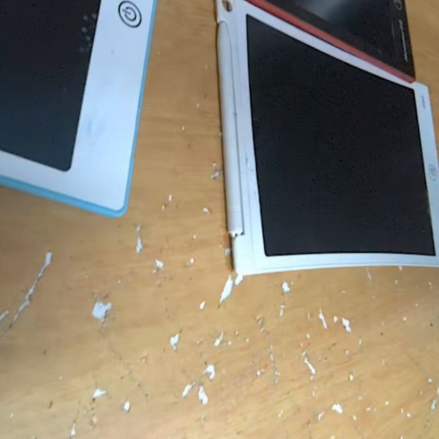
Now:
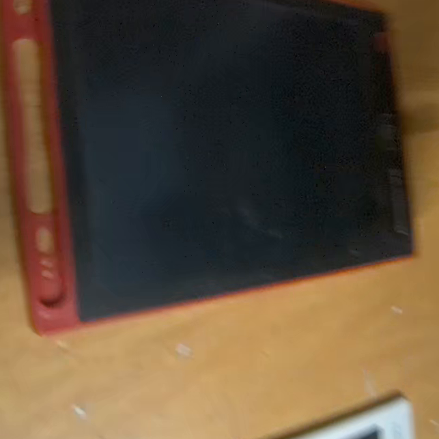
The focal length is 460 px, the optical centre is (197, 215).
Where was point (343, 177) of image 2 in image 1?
[366, 8]
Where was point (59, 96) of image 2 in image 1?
out of view
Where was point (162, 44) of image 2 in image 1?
out of view
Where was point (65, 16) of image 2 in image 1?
out of view
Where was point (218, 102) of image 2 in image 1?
out of view
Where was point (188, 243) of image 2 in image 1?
out of view
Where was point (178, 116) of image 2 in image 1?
out of view
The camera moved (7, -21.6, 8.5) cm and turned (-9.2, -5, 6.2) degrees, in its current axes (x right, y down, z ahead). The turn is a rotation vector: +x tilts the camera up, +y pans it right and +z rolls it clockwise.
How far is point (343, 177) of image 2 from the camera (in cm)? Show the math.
Match in image 1: (366, 8)
Lens distortion: small, but non-square pixels can throw off triangulation
Depth by eye ≈ 25.3 cm
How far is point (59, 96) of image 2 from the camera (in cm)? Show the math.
Match in image 1: out of view, so can't triangulate
Depth by eye ≈ 17.4 cm
